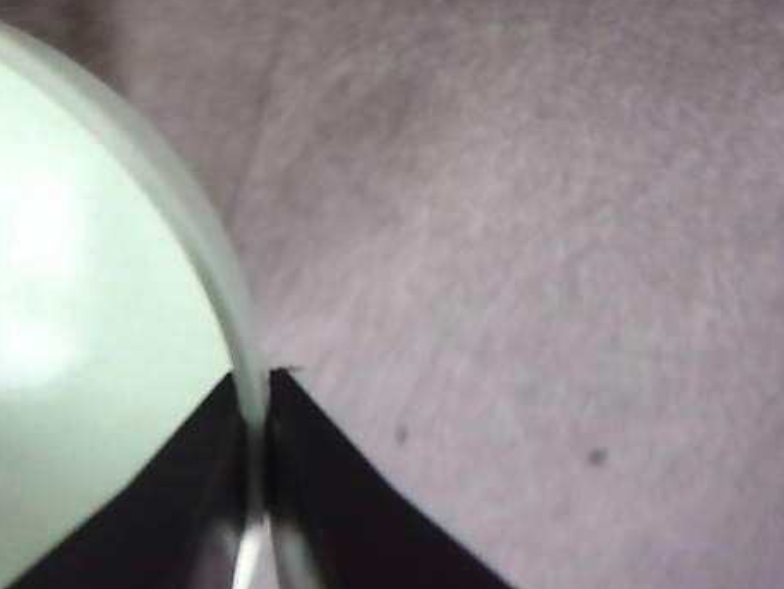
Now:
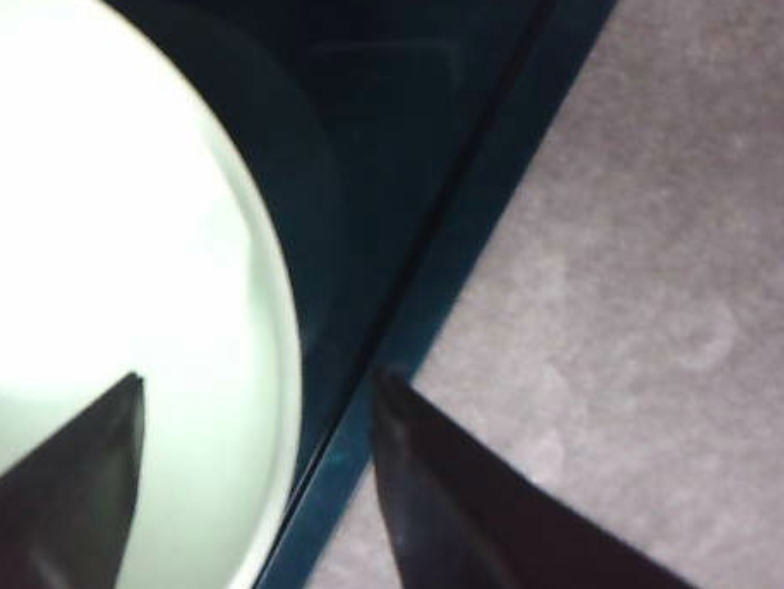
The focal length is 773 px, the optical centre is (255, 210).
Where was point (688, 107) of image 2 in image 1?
out of view
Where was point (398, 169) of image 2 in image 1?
out of view
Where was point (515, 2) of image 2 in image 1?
out of view
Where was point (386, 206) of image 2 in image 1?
out of view
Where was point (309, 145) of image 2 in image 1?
out of view
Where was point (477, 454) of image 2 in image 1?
on the gripper
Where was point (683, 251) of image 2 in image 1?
out of view
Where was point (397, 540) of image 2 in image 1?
on the gripper
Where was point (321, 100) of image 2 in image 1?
out of view
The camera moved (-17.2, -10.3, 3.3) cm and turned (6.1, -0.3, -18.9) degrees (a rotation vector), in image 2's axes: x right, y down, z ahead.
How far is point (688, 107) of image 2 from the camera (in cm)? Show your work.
In image 1: out of view, so can't triangulate
Depth ≈ 15.2 cm
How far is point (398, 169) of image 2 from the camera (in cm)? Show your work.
In image 1: out of view, so can't triangulate
Depth ≈ 15.9 cm
